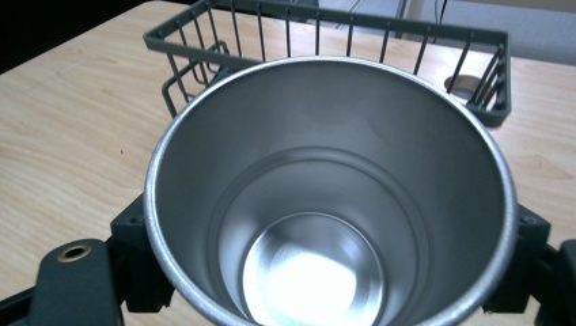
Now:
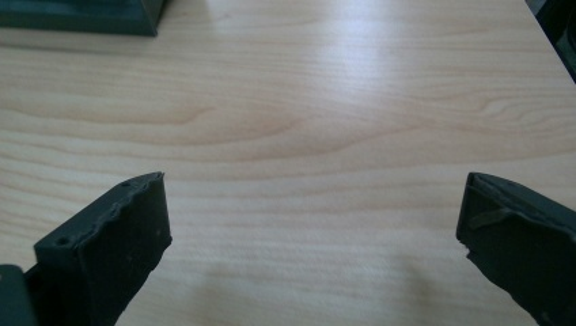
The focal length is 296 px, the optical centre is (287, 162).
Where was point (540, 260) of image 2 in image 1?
on the gripper
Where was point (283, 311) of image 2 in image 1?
out of view
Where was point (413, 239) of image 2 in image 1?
out of view
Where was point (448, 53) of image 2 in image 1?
out of view
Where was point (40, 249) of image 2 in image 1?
on the gripper
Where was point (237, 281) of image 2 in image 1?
out of view
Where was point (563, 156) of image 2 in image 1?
out of view
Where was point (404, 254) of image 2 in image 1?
out of view
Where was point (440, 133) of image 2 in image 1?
out of view
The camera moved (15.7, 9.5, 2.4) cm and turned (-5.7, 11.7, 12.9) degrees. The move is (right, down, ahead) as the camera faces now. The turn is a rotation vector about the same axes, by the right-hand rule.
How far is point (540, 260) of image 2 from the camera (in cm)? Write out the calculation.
Match in image 1: it moves with the camera, so can't triangulate
Depth ≈ 6.2 cm
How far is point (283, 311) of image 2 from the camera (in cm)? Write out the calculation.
Match in image 1: out of view, so can't triangulate
Depth ≈ 10.3 cm
